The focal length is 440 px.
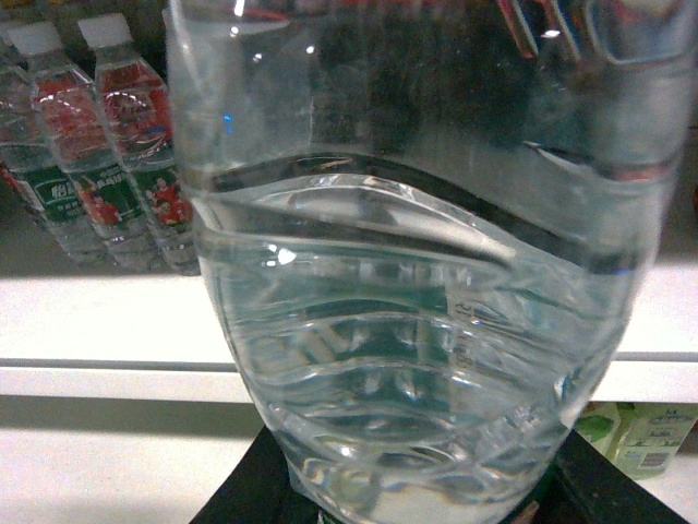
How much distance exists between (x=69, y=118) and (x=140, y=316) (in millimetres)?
173

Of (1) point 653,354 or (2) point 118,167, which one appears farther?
(2) point 118,167

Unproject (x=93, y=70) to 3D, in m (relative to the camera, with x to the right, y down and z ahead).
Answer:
(-0.224, -0.172, 0.371)

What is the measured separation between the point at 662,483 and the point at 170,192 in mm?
569

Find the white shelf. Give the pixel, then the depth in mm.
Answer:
(98, 328), 387 mm

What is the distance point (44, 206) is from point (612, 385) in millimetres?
503

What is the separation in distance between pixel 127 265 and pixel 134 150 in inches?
5.49

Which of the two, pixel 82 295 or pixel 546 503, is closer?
pixel 546 503

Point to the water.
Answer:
[420, 328]

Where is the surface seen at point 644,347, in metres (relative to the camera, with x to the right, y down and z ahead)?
(0.199, 0.053, 0.299)

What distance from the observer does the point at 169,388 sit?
34.4 cm

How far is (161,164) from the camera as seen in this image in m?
0.35

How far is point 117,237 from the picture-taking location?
1.358 feet

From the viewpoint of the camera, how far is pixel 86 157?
36.5cm

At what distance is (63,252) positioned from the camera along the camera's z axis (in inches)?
19.56

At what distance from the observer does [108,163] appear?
374mm

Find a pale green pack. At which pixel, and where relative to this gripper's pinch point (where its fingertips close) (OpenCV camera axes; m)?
[644, 438], offset (0.261, 0.134, 0.304)

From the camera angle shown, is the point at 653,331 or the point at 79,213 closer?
the point at 653,331

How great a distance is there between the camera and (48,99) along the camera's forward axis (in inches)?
13.59

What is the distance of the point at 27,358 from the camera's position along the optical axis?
36.5 cm
